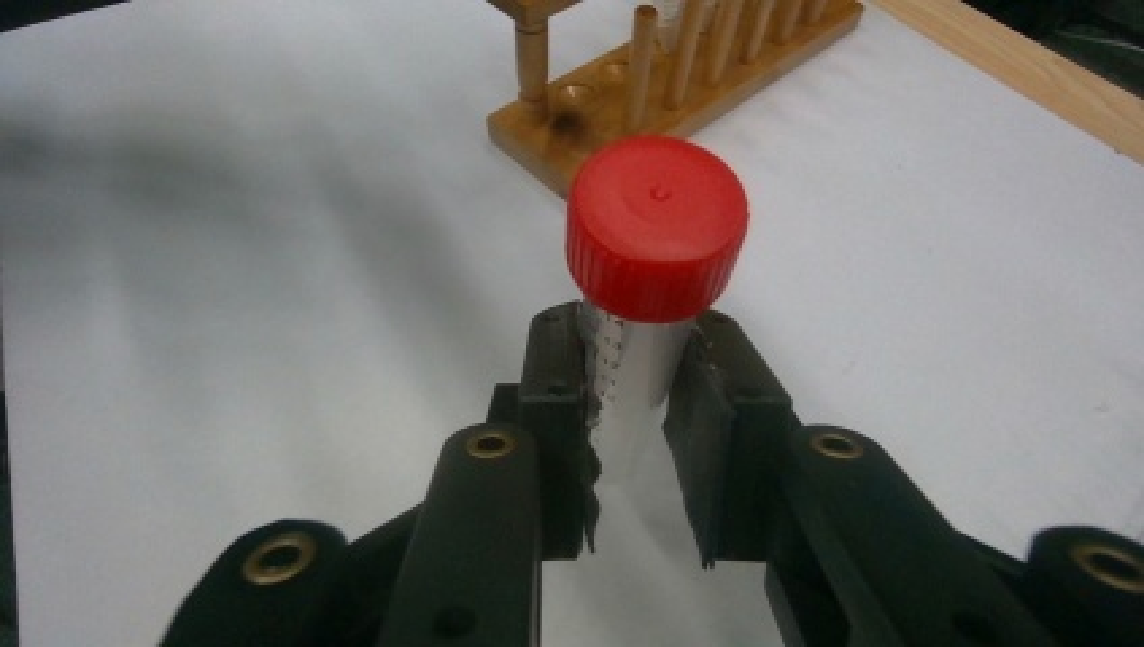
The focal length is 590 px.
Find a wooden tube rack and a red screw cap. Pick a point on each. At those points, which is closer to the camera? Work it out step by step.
Wooden tube rack: at (549, 141), depth ≈ 27.9 cm
Red screw cap: at (656, 198), depth ≈ 5.3 cm
Depths: 5.3 < 27.9
Closer: red screw cap
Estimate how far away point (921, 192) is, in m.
0.28
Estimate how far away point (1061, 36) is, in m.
1.47
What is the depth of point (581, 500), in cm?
7.9
